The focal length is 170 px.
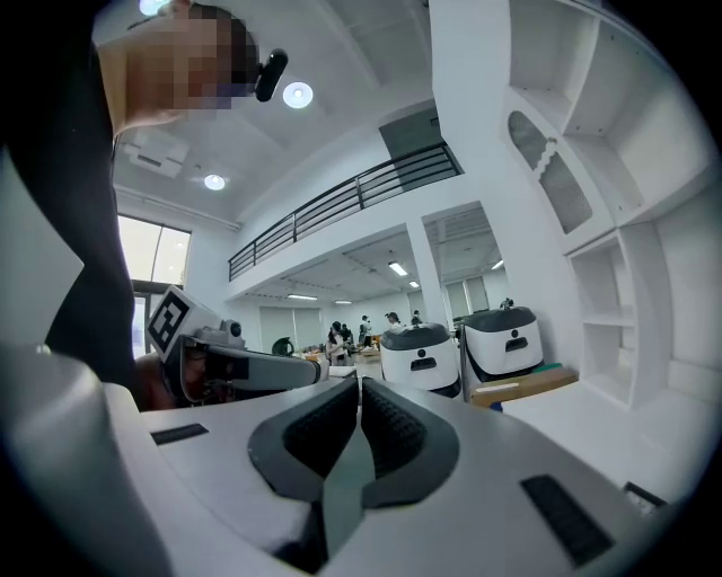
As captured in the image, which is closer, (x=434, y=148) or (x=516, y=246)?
(x=516, y=246)

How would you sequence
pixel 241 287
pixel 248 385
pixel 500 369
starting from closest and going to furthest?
pixel 248 385 < pixel 500 369 < pixel 241 287

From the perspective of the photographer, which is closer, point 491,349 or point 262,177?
point 491,349

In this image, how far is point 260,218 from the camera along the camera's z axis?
291.5 cm

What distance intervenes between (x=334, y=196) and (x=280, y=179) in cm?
143.2

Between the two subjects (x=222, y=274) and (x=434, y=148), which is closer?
(x=434, y=148)

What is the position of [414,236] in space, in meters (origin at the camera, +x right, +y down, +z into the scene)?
(0.569, -0.569, 1.705)

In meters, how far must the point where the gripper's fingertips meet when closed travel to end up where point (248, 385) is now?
0.100

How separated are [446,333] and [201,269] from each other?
4303 mm

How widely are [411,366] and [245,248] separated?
3544 millimetres

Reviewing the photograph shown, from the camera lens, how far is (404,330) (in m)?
1.080

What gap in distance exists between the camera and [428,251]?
1638 millimetres

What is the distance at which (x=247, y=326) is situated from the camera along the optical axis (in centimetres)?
375.1

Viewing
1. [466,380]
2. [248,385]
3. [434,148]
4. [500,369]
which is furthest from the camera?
[434,148]

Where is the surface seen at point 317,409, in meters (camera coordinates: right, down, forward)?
(-0.021, 0.060, 0.074)

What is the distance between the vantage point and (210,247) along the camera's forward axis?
294.4 centimetres

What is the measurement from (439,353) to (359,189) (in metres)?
2.096

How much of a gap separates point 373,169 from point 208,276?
3.783 m

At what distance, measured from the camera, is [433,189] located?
163.9cm

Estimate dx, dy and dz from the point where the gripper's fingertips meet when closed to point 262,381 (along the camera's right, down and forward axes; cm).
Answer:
(-7.8, 2.6, 1.9)

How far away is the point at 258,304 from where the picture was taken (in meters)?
4.081

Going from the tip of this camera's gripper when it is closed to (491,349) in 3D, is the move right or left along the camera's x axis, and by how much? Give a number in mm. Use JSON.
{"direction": "right", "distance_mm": 802}

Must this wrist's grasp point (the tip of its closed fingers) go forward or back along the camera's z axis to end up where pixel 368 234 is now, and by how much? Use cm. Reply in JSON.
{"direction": "forward", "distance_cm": 183.0}

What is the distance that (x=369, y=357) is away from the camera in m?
4.319

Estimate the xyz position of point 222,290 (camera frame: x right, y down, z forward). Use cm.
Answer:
(-308.3, 0.0, 322.7)

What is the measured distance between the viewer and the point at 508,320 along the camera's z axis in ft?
2.819

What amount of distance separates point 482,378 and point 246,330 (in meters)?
4.585
